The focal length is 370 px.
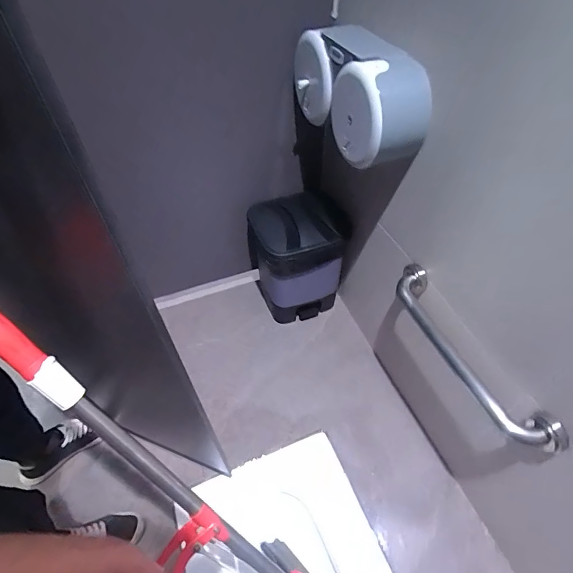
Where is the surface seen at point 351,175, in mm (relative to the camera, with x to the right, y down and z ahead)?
(179, -307, 1022)

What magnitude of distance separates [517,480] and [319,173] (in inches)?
36.06

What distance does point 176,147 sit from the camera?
123.9 cm

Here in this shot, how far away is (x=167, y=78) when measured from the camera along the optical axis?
42.80 inches

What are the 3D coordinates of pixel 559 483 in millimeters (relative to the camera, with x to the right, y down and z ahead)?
(581, 420, 784)

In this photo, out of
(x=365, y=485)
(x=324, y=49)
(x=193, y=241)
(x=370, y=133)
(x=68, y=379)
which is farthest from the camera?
(x=193, y=241)

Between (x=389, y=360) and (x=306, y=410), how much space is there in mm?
285

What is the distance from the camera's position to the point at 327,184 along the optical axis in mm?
1101

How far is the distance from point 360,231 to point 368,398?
0.518 metres

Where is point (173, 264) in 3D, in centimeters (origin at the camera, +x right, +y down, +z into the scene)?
(-47.0, -9.0, 153.6)

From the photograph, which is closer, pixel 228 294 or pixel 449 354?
pixel 449 354

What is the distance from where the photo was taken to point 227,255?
57.81 inches

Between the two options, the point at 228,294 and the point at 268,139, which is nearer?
the point at 268,139

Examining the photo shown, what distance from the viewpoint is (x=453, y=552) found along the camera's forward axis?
33.08 inches

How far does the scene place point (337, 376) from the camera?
1.113 meters

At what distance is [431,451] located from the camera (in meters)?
0.955

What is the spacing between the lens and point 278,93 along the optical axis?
0.952m

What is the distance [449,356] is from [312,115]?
2.068 feet

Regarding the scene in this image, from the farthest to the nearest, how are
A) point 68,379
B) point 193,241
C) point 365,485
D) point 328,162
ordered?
1. point 193,241
2. point 328,162
3. point 365,485
4. point 68,379

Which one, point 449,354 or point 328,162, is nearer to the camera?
point 449,354

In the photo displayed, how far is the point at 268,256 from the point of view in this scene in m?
0.994

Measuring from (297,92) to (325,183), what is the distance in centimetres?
27.8

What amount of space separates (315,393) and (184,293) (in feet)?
1.801
